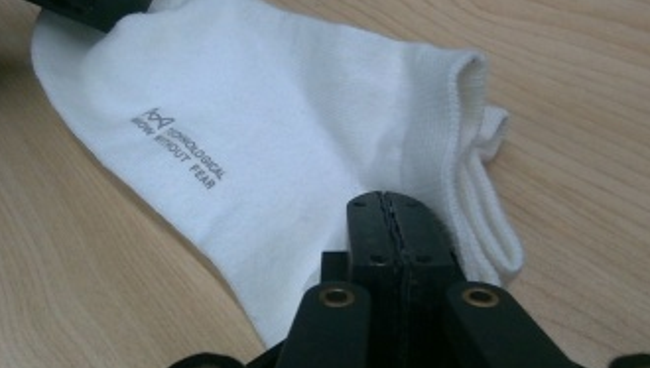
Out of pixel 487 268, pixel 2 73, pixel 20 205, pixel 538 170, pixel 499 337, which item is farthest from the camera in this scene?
pixel 2 73

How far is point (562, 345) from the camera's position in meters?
0.095

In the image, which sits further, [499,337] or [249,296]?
[249,296]

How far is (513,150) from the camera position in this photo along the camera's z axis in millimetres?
124

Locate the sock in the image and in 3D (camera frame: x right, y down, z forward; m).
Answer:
[266, 130], at (-0.016, -0.015, 0.121)

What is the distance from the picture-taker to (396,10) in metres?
0.162

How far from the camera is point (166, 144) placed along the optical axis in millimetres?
124

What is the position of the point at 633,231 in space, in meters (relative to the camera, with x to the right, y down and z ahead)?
(0.080, 0.012, 0.106)

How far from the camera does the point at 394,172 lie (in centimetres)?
10.0

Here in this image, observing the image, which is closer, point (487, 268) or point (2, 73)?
point (487, 268)

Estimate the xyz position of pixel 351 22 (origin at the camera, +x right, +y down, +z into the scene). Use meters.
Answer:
(0.010, -0.060, 0.162)

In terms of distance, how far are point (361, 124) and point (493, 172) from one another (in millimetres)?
43

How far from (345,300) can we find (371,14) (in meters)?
0.125

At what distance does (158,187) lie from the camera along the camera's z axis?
0.112 meters

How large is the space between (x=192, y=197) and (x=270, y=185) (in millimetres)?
19

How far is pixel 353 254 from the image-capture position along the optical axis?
0.259 feet

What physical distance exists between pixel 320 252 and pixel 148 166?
0.183 ft

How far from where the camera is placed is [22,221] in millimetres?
140
